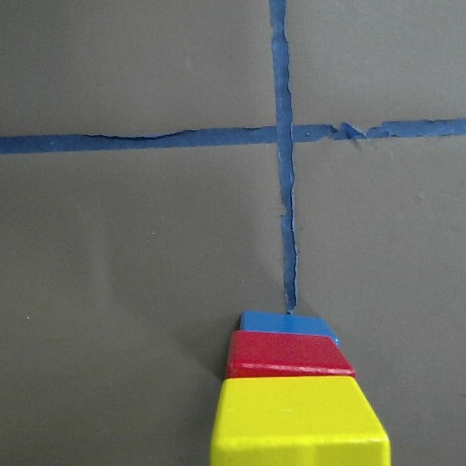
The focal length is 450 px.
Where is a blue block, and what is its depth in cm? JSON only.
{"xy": [255, 320], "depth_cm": 25.0}
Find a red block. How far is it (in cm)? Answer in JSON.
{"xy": [257, 353], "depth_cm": 19.3}
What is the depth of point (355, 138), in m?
0.269
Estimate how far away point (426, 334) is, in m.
0.276
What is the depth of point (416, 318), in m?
0.276
